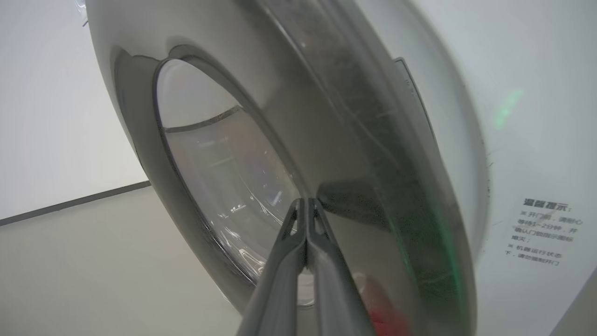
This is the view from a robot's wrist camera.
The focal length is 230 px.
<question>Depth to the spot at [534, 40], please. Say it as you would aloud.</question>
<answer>Twelve centimetres</answer>
